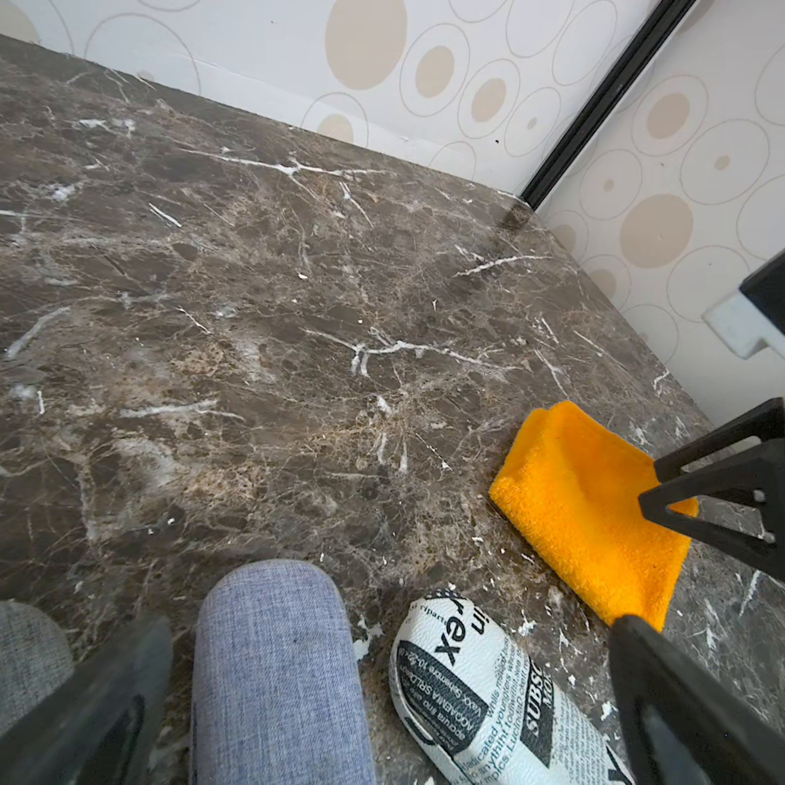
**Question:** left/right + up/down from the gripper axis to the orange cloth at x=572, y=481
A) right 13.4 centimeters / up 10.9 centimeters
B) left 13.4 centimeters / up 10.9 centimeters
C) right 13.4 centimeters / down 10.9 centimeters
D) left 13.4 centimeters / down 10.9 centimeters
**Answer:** C) right 13.4 centimeters / down 10.9 centimeters

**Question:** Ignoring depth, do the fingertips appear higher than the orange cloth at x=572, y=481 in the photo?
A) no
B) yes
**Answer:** A) no

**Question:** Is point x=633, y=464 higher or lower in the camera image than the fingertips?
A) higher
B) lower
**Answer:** A) higher

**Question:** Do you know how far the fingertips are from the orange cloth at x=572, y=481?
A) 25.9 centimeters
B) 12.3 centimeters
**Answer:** A) 25.9 centimeters

